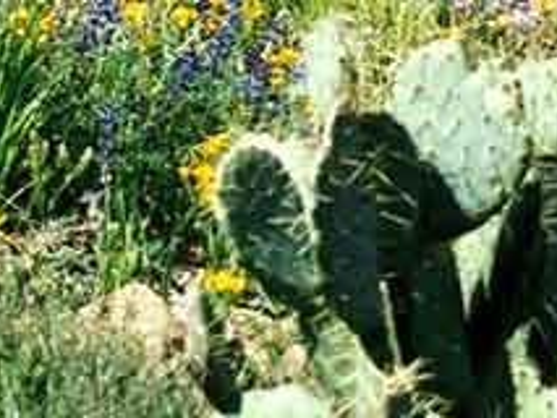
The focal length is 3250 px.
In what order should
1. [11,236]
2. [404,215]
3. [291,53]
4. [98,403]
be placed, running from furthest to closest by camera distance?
1. [291,53]
2. [11,236]
3. [98,403]
4. [404,215]

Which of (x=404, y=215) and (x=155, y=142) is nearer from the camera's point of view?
(x=404, y=215)

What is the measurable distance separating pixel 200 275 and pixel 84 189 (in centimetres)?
42

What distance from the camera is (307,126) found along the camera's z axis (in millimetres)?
5823

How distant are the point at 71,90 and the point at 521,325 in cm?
211

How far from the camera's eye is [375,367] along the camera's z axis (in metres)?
3.55

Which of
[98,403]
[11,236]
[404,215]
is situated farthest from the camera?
[11,236]

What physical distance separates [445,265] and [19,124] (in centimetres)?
200

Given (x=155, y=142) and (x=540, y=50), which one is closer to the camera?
(x=155, y=142)

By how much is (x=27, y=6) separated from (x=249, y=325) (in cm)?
147

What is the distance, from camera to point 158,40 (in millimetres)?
6153

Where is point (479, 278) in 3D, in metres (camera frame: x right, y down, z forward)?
(0.22, 0.08, 3.57)

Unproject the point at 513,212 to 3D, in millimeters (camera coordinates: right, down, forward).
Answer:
(246, 4, 3444)

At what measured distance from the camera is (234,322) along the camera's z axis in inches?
186

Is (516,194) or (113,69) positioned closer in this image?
(516,194)

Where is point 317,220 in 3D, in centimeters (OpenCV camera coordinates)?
(4, 1, 330)

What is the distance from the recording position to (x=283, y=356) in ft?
14.6

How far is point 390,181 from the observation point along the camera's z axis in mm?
3318

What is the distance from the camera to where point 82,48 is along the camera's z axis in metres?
5.76

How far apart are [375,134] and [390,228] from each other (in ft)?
0.34

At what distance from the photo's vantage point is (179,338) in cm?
443

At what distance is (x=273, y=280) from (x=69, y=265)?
1.64 meters

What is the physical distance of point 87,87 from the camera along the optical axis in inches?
225
